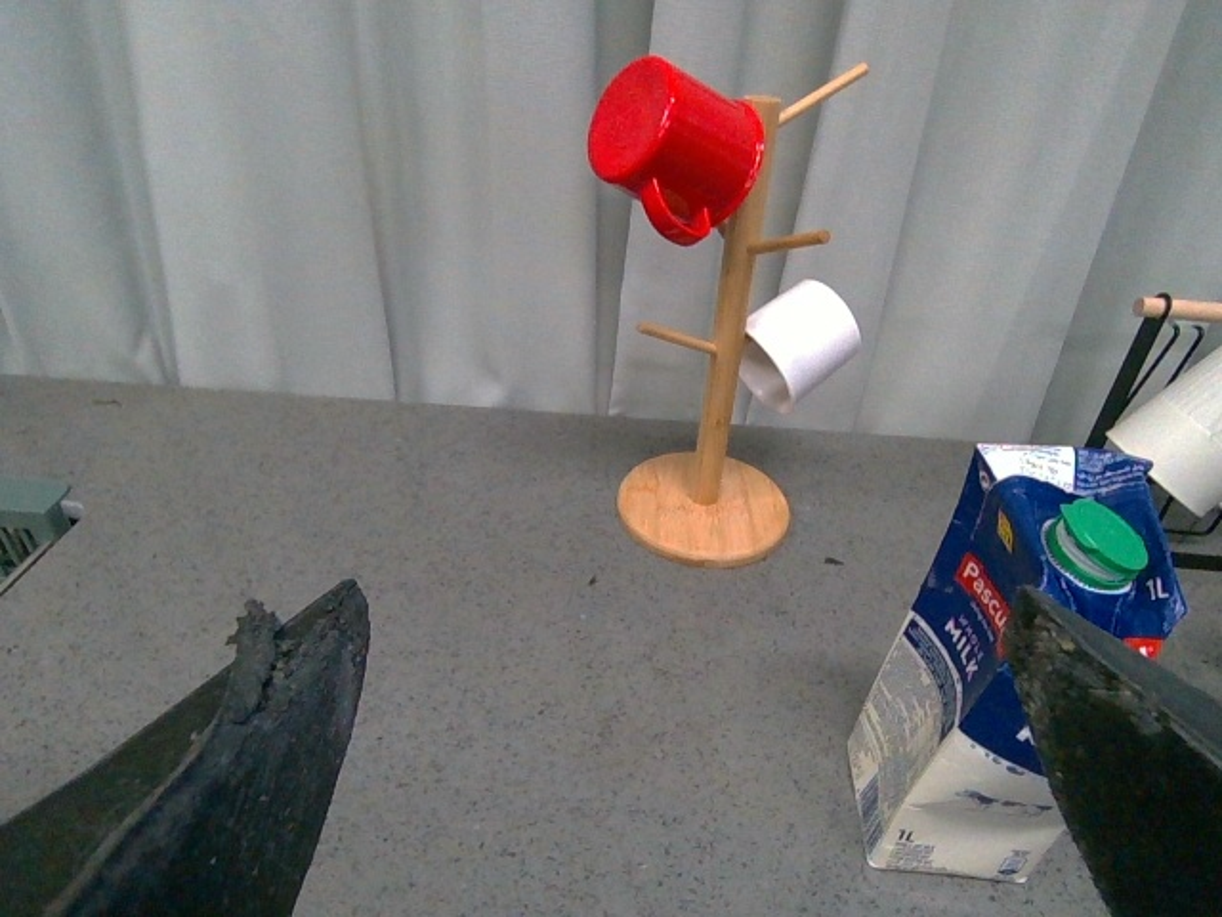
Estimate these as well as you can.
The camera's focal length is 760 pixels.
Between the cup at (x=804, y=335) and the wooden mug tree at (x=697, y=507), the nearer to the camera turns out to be the cup.
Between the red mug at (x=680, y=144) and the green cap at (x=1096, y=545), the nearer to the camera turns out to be the green cap.
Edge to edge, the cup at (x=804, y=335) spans 89 mm.
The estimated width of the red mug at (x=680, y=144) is 92 mm.
